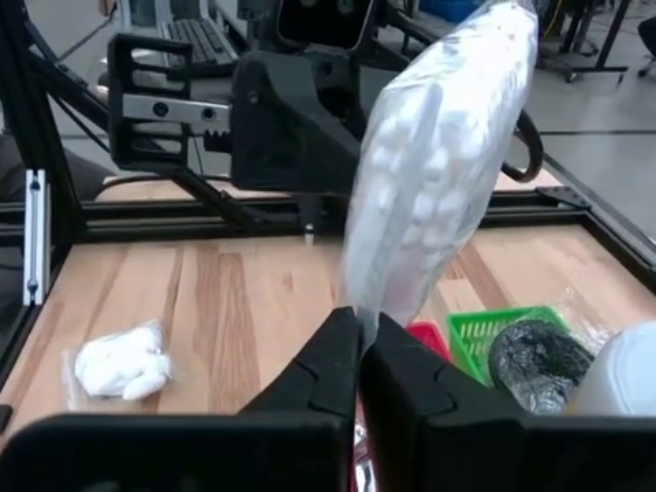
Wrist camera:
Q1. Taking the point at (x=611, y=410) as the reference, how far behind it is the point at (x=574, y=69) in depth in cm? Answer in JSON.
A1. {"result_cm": 427.0}

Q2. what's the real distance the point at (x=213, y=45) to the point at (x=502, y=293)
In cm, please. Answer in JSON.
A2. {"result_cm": 82.1}

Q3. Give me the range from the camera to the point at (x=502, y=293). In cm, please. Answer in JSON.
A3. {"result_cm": 54.2}

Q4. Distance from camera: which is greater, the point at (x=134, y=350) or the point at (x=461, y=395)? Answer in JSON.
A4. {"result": "point at (x=134, y=350)"}

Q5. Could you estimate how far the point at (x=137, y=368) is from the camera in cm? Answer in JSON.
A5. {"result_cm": 39.5}

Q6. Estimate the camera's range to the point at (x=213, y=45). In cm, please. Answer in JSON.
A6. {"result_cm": 98.7}

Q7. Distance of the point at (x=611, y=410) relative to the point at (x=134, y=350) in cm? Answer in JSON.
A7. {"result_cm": 38.0}

